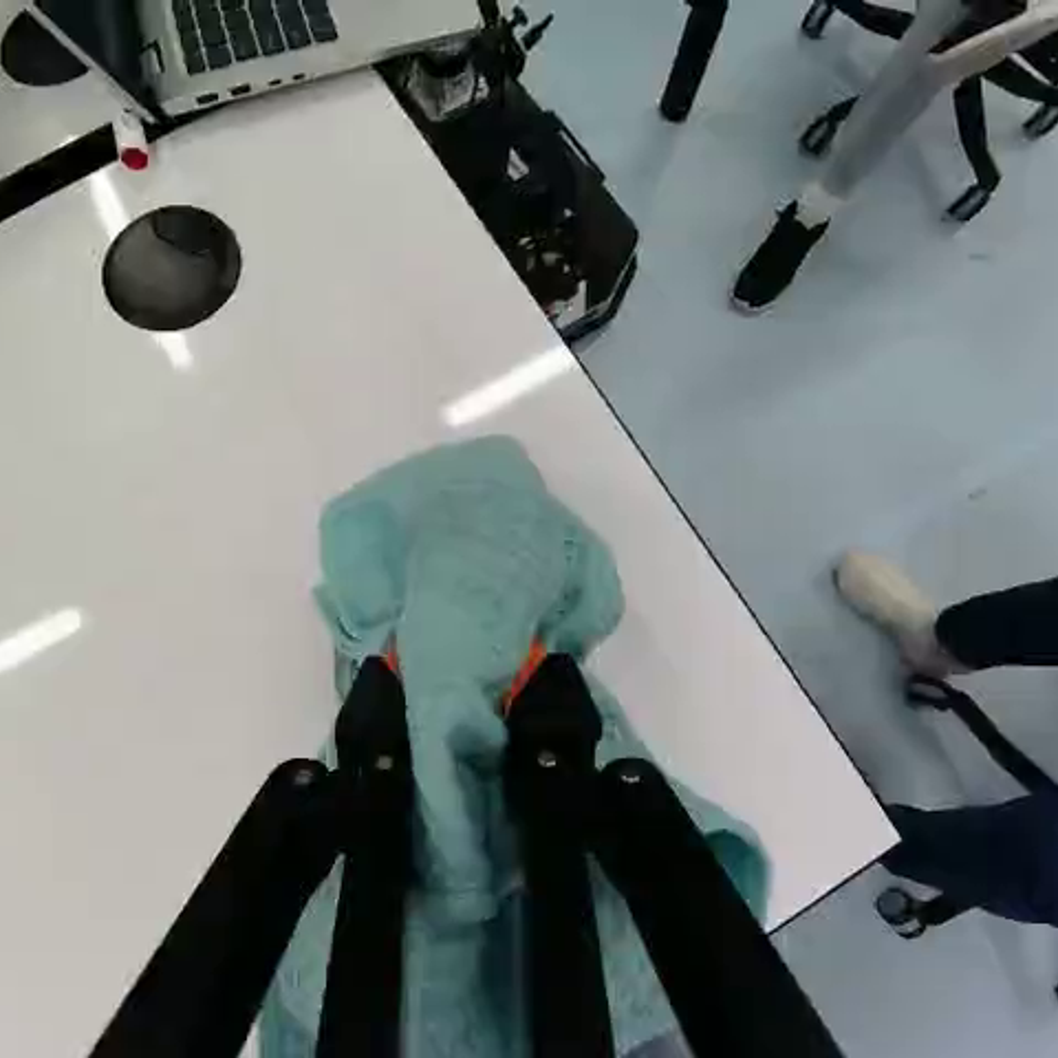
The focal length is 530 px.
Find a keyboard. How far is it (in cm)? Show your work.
Pixel: (223, 34)
Edge pixels: (179, 37), (336, 37)
Size in pixels = 336 - 179 = 157 px
Real size: about 10.6 cm
Depth = focal length * real size / size in pixels = 530 * 10.6 / 157 = 35.8 cm
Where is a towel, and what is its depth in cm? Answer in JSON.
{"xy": [508, 549], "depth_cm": 13.9}
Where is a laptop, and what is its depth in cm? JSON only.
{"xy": [173, 56], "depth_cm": 34.2}
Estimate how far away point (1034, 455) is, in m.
1.122
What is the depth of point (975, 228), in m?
1.234
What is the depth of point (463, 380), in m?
0.323
